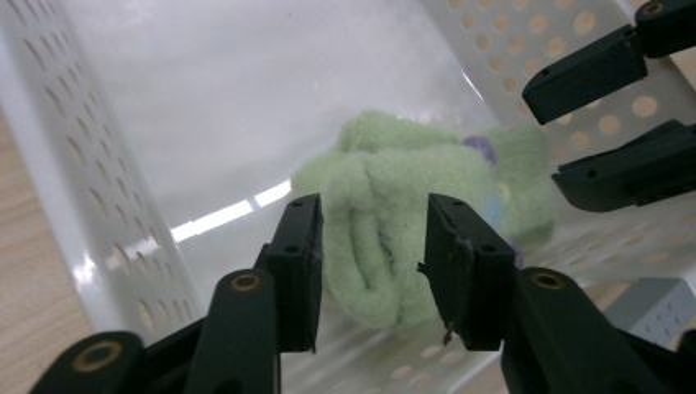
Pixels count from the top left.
Find the depth of the cloth seen at (386, 164). Measure in millimetres. Spell it out.

One hundred twenty-one millimetres

How far into the scene is the surface at (187, 261), counting from the camera, in millimetres? Spell it out.

One hundred fifty-one millimetres

Estimate the camera's range to the surface at (483, 183). Measure in millimetres. Spell it out.

One hundred thirty-four millimetres

